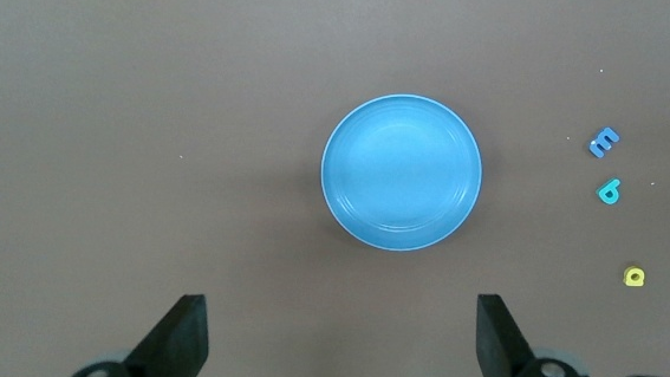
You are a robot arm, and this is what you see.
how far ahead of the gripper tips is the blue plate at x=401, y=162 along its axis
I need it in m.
0.416 m.

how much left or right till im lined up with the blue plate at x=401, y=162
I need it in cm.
Right 4.6 cm.

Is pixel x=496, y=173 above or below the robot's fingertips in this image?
Above.

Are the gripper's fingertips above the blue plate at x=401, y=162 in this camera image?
No.

